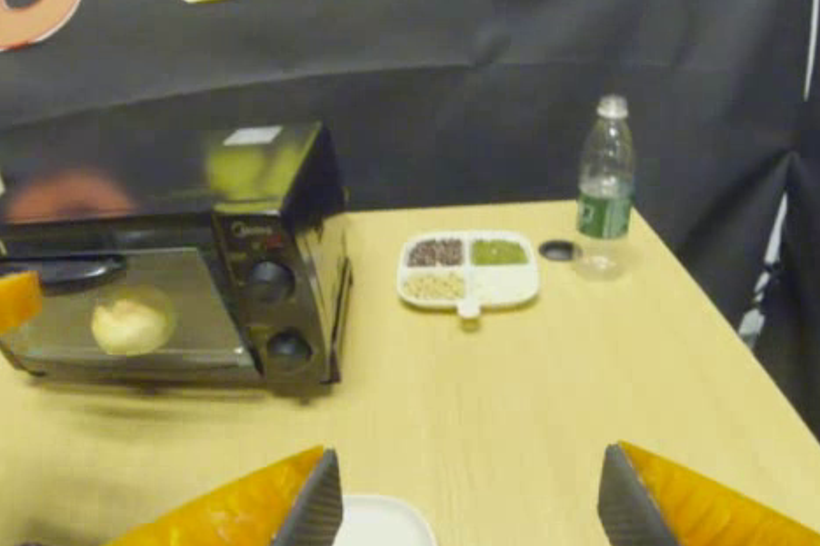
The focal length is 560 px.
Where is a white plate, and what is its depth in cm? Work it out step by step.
Position in the image: (499, 283)
Opposite edges: (395, 274), (538, 274)
Span in pixels = 538 - 395 = 143 px
Real span ~ 15.7 cm
Distance from the camera = focal length * real span / span in pixels = 560 * 15.7 / 143 = 61.5 cm
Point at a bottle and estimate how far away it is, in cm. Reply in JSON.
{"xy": [608, 155], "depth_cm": 57.2}
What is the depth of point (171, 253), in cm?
38.9
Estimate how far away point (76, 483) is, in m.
0.337
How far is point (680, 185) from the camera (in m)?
0.975
